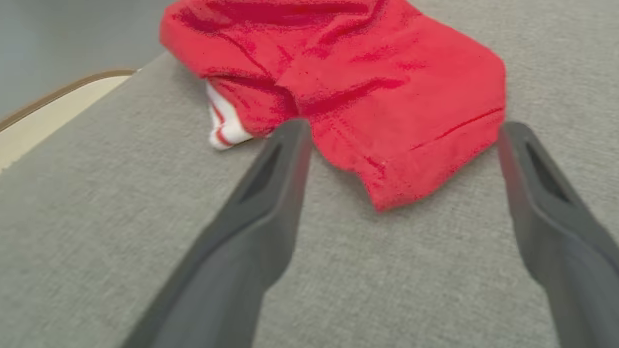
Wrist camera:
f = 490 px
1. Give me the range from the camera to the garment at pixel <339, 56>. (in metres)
0.259 m.
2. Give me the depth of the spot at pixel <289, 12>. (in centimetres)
26.7 cm.
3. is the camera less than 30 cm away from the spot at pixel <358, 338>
Yes.
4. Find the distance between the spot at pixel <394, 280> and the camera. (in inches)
7.5 in.
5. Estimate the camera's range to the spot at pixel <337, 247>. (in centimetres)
20.3 cm.
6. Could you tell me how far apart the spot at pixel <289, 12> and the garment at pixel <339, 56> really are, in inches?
1.5 in.
